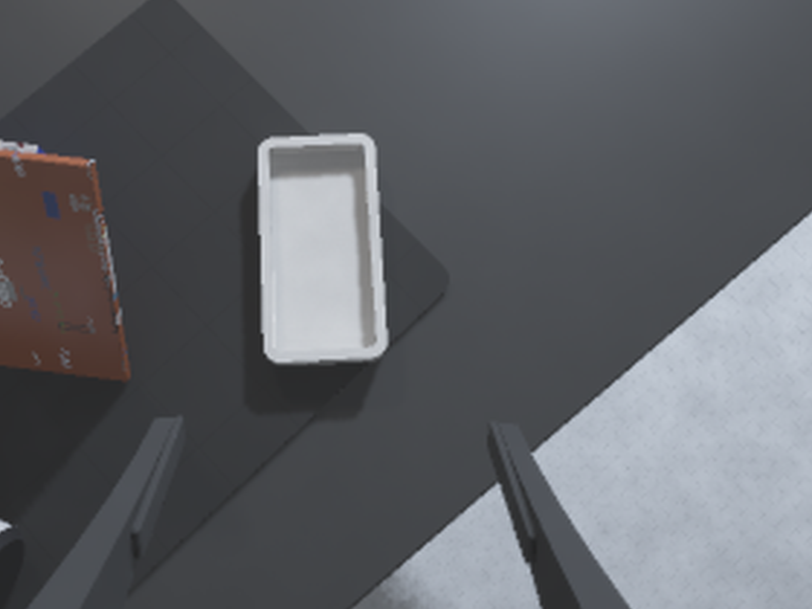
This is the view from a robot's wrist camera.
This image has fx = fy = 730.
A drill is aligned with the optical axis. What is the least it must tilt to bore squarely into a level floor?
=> 13°.
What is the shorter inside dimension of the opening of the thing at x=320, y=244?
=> 0.05 m.
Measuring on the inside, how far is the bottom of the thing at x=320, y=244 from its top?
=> 0.01 m.
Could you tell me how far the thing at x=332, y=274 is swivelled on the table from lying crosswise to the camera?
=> 86°.
